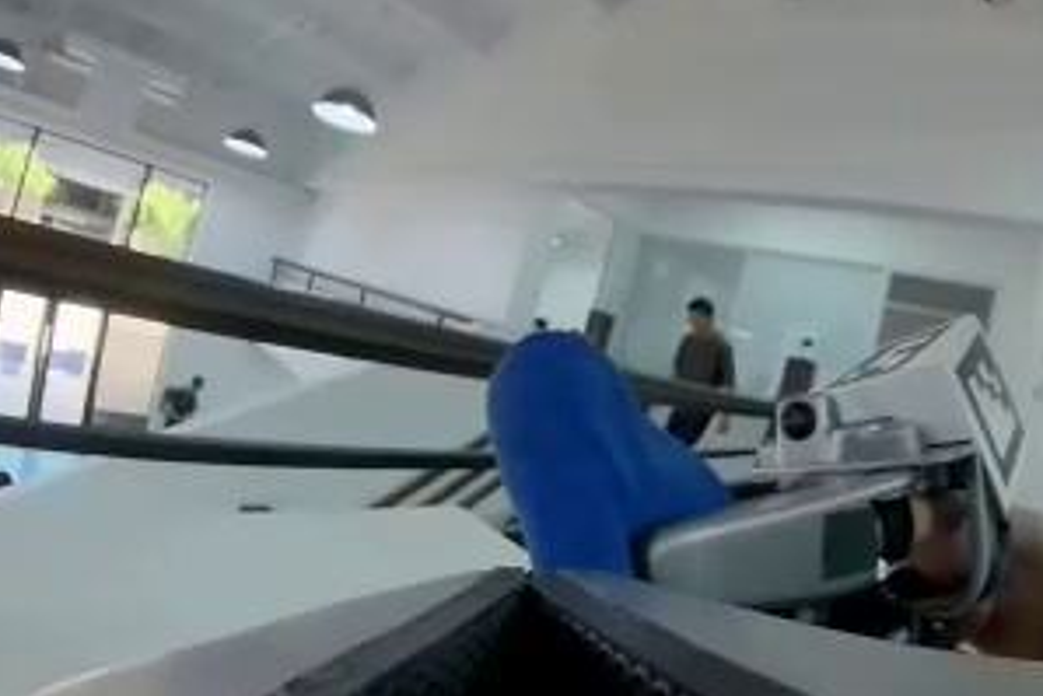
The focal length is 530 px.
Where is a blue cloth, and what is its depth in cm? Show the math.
Pixel: (589, 470)
Edge pixels: (492, 378), (638, 534)
Apparent size = sqrt((638 - 492)^2 + (534 - 378)^2) = 214 px
Actual size ≈ 6.1 cm
Depth = focal length * actual size / apparent size = 530 * 6.1 / 214 = 15.1 cm
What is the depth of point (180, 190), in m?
5.803
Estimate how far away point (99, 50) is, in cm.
487.1
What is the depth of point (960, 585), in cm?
14.4
